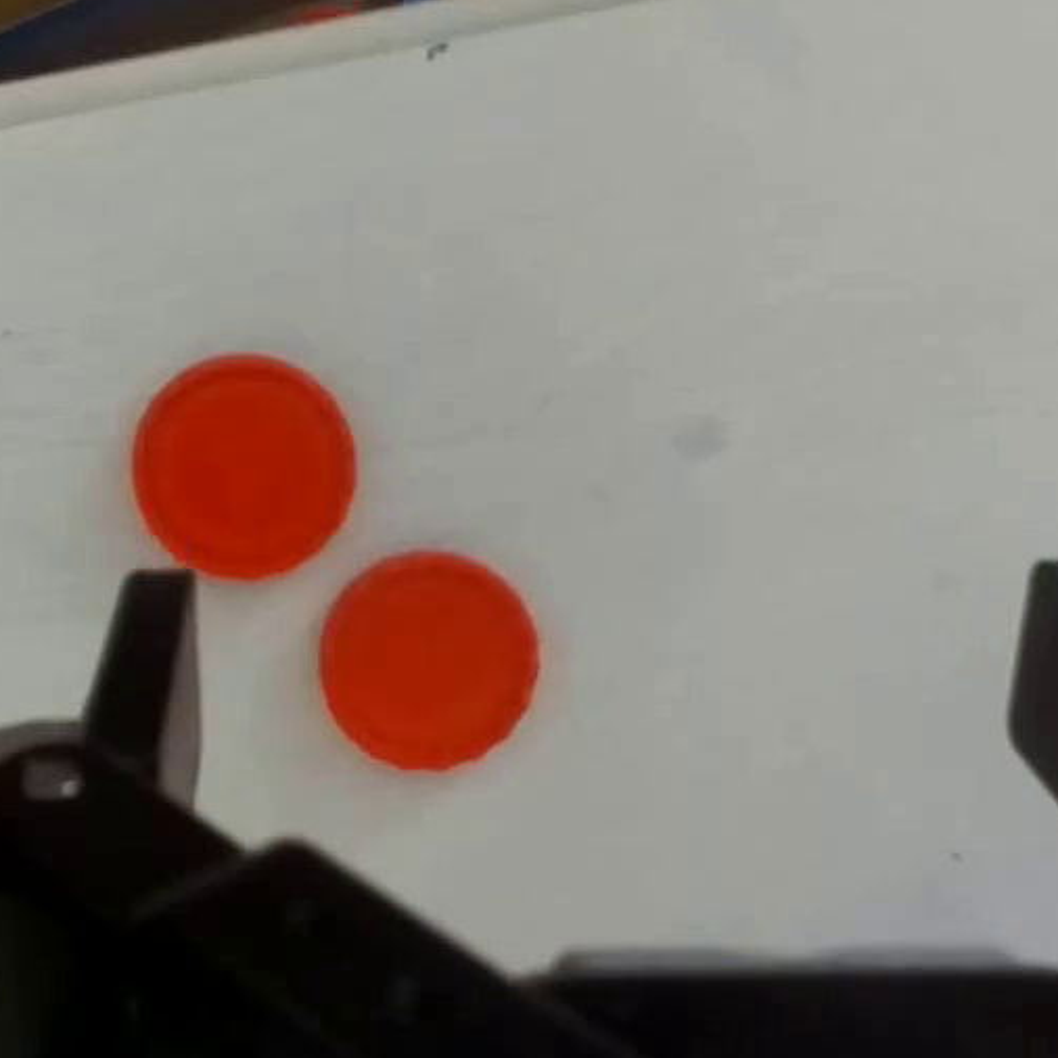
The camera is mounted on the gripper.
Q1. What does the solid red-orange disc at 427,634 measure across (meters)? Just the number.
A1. 0.031

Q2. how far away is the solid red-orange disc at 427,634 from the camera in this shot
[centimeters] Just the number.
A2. 21.8

